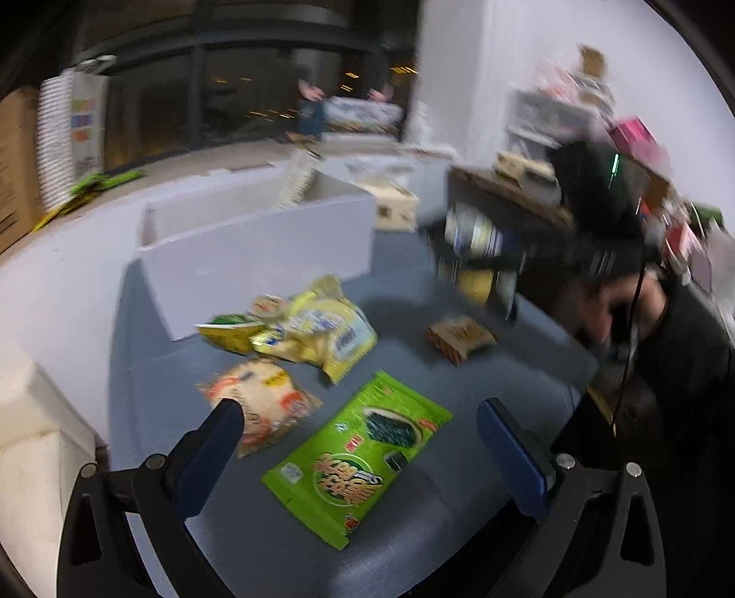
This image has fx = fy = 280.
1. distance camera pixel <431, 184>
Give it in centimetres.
72.8 centimetres
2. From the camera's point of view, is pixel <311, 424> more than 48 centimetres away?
no
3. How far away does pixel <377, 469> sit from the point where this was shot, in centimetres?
19.3 centimetres
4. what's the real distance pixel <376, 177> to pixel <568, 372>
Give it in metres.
0.459 metres
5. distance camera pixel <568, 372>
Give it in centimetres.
29.3 centimetres
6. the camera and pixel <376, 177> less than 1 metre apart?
yes
